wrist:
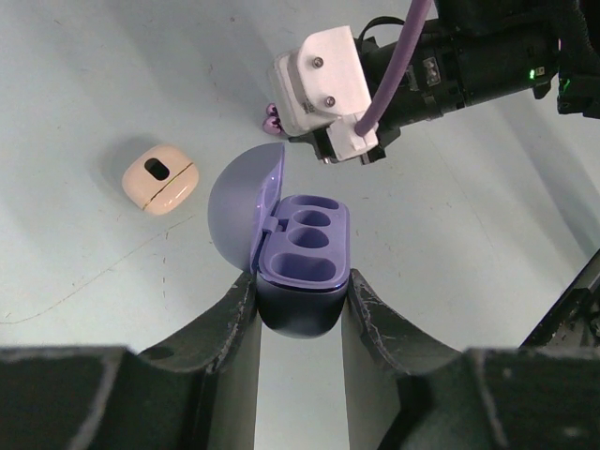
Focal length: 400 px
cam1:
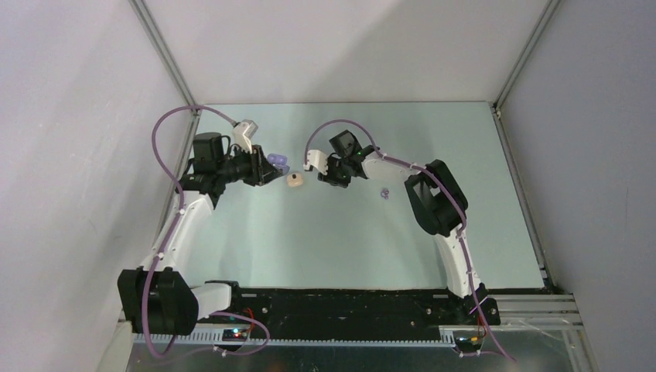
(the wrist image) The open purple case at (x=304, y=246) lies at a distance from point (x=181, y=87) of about 27.4cm.
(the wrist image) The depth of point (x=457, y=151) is 47.2cm.
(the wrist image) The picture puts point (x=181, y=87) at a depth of 35.0cm.
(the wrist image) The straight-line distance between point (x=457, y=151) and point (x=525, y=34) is 25.3cm.
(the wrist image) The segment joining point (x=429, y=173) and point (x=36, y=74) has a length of 37.6cm.
